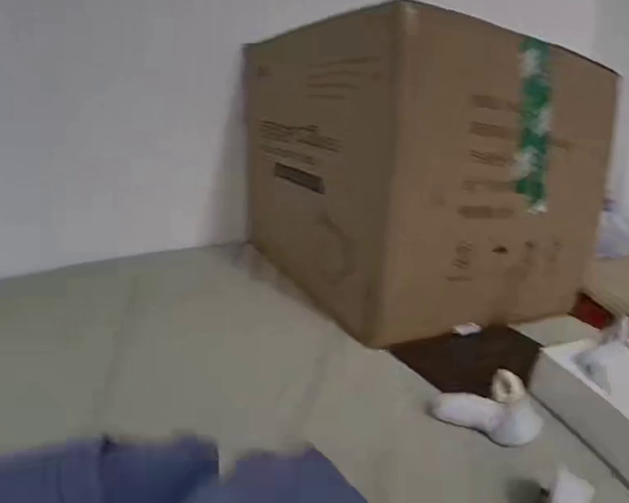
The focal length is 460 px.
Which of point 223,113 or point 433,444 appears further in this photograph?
point 223,113

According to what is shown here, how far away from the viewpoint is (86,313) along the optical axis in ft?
2.428

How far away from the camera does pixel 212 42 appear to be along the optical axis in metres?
1.017

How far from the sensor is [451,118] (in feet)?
2.031

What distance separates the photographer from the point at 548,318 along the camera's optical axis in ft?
2.803

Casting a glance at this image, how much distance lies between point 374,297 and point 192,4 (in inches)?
30.86

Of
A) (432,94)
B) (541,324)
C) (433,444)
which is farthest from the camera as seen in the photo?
(541,324)

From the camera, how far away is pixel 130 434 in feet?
1.490

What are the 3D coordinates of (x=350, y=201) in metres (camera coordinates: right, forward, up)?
(0.055, 0.718, 0.078)

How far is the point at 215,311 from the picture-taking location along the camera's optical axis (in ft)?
2.535

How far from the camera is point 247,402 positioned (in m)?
0.529

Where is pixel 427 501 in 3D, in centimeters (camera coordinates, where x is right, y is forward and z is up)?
(11.9, 39.7, -23.2)

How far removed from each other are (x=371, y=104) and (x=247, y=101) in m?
0.524

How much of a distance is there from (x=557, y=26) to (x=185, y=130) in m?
1.332

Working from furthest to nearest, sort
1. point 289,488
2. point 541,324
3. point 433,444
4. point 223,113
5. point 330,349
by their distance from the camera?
1. point 223,113
2. point 541,324
3. point 330,349
4. point 433,444
5. point 289,488

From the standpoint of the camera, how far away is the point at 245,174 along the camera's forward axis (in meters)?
1.147

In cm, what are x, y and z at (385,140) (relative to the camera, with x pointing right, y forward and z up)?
(9.7, 61.8, 14.9)

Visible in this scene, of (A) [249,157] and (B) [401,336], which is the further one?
(A) [249,157]

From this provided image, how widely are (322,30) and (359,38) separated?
12.1 centimetres

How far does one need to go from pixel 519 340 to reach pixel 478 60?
17.59 inches

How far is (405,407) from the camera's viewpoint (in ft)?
1.782

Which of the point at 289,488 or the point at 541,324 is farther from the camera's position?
the point at 541,324

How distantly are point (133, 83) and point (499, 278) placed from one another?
84.2cm
